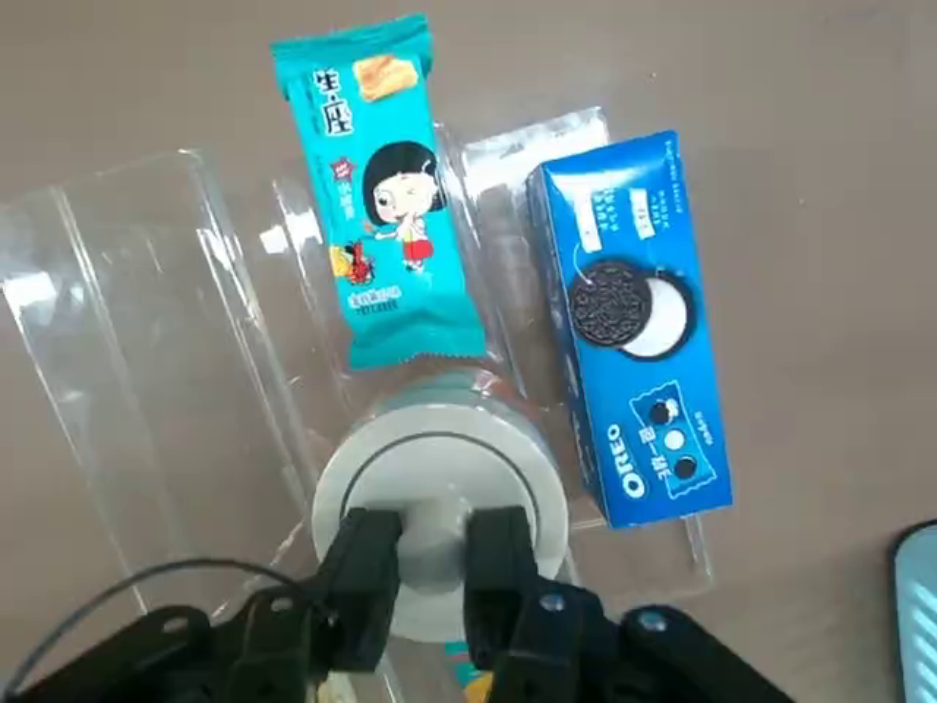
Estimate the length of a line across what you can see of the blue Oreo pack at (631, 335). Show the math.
Actual size ≈ 17.3 cm
Endpoints: (599, 148), (664, 519)
Size in the image = √((664 - 599)² + (519 - 148)²) = 377 px
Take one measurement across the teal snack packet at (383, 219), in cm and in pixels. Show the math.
Actual size ≈ 11.9 cm
Endpoints: (349, 31), (408, 357)
Size in the image = √((408 - 349)² + (357 - 31)²) = 331 px
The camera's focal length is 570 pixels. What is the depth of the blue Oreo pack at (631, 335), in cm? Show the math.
Distance from the camera = focal length × actual size / size in the image = 570 × 17.3 / 377 = 26.2 cm
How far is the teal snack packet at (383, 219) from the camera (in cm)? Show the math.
Distance from the camera = focal length × actual size / size in the image = 570 × 11.9 / 331 = 20.5 cm
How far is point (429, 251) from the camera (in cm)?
20.5
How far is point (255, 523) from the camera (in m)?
0.355
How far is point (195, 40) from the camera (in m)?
0.307
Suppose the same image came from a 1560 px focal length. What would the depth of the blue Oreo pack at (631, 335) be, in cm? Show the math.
Distance from the camera = focal length × actual size / size in the image = 1560 × 17.3 / 377 = 71.6 cm
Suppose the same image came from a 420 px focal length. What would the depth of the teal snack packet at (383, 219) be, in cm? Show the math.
Distance from the camera = focal length × actual size / size in the image = 420 × 11.9 / 331 = 15.1 cm
